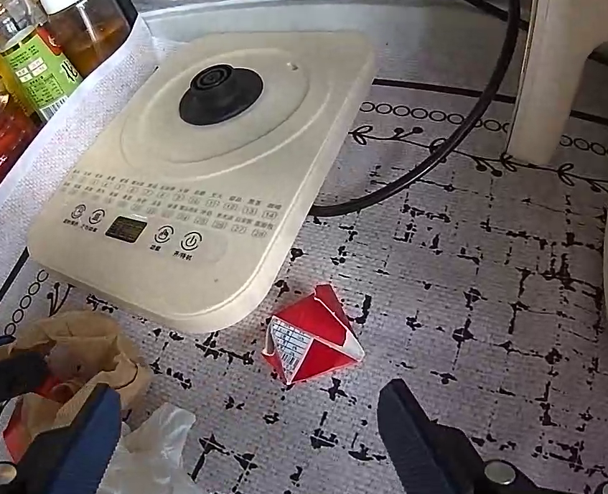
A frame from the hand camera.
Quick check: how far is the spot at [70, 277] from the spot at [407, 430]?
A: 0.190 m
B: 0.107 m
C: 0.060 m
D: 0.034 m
A
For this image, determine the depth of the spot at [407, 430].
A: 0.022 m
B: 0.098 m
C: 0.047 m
B
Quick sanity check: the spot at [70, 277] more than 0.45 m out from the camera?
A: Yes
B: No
B
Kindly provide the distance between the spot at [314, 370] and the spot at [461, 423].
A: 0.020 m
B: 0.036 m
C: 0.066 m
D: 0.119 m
C
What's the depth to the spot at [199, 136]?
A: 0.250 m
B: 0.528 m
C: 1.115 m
A
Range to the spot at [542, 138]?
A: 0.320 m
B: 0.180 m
B
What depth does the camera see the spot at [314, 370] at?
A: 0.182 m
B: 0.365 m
A
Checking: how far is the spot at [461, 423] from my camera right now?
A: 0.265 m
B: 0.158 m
B
